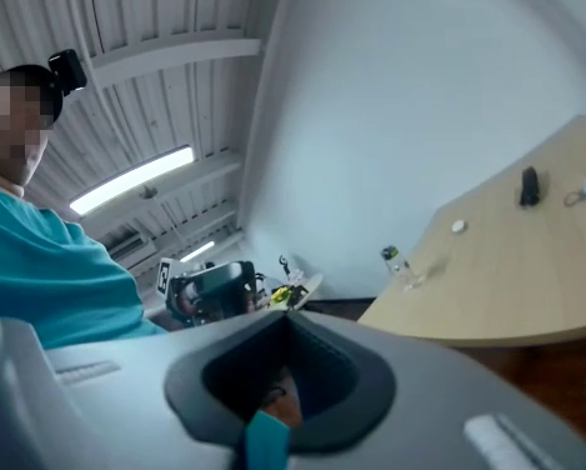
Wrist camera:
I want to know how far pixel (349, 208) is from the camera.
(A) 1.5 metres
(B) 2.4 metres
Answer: (A)
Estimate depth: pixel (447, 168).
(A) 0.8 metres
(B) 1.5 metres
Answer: (A)
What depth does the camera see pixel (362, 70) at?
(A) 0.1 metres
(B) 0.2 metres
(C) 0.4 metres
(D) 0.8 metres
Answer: (D)
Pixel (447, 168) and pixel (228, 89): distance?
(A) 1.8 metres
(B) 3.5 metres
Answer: (A)
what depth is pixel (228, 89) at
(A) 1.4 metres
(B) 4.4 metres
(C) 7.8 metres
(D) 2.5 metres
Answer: (A)
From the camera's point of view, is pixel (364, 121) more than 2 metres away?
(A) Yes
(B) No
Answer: (B)
